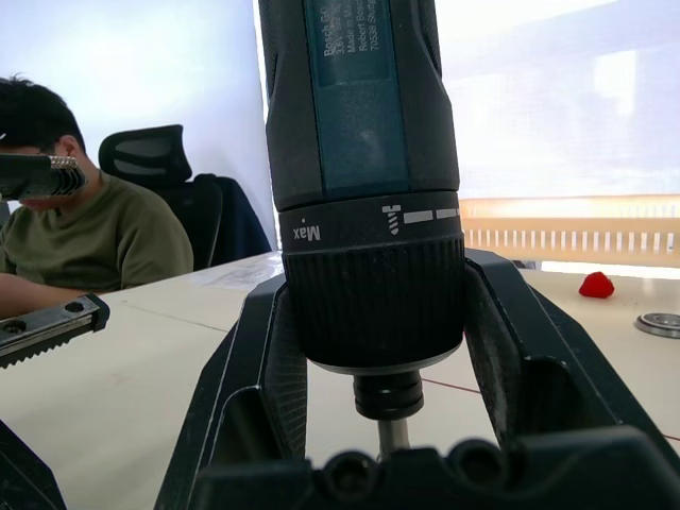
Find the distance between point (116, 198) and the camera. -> 1001 mm
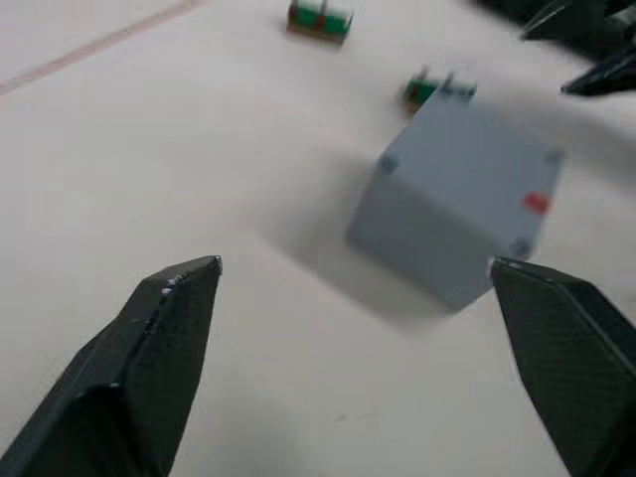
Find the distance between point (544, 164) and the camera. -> 183 mm
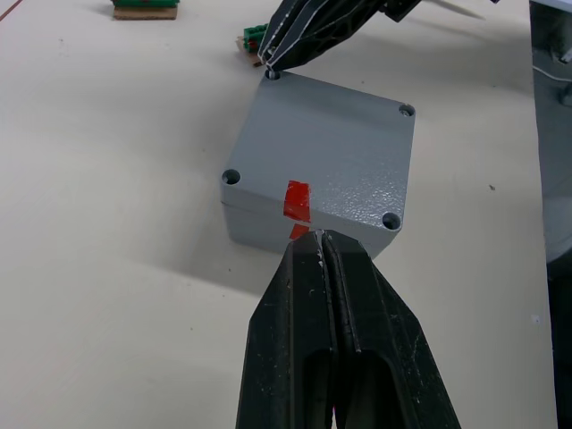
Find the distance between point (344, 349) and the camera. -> 59 mm
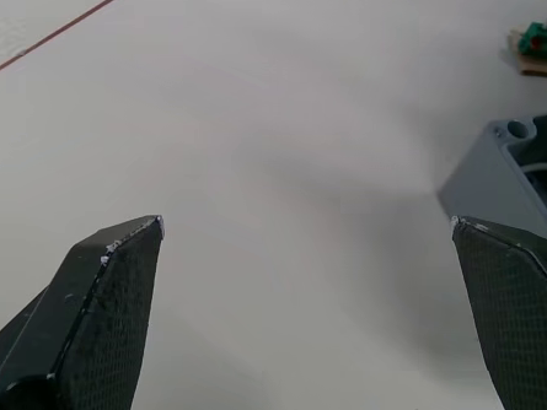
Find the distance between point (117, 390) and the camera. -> 72 mm
